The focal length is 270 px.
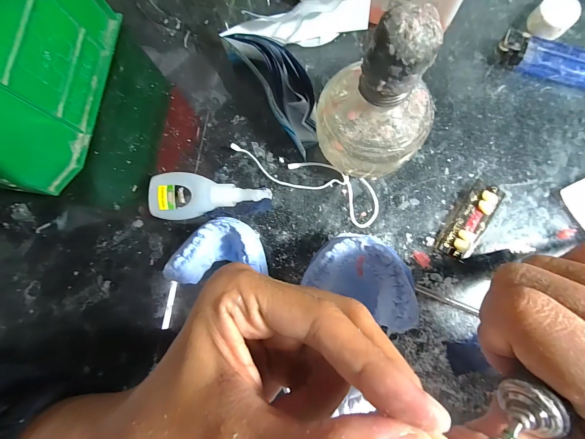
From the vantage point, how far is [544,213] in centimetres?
20.2

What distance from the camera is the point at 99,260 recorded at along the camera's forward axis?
217 millimetres

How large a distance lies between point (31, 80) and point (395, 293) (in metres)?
0.277

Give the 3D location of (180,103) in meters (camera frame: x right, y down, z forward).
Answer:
(-0.098, -0.101, 0.239)

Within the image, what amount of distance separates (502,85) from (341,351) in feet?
0.826

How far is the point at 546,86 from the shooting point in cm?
21.7

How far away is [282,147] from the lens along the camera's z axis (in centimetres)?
22.2

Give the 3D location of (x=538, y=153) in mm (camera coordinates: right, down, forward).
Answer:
(188, -51, 209)

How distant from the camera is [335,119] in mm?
176

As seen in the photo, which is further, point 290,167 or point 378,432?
point 290,167

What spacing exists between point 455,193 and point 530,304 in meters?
0.143

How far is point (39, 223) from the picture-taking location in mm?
224

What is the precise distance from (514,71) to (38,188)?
37.1 cm

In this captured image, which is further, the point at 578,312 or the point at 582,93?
the point at 582,93

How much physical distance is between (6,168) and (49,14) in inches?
4.41

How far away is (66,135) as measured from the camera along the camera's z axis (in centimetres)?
21.6

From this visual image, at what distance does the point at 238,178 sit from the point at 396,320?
153 millimetres

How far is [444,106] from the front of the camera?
220 mm

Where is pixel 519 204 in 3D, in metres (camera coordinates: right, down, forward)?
(0.168, -0.011, 0.204)

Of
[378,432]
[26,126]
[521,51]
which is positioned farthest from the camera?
[521,51]

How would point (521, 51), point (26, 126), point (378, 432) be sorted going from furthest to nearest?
point (521, 51) > point (26, 126) > point (378, 432)

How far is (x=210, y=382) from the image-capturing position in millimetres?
94
